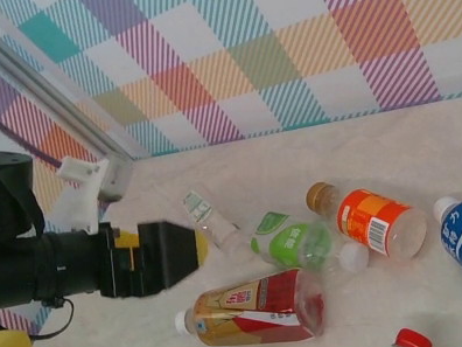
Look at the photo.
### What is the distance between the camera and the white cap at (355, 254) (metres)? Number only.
0.488

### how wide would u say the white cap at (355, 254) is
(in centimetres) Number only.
3.3

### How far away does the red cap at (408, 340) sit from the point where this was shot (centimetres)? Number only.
39.8

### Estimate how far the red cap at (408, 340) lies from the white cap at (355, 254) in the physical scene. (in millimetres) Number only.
112

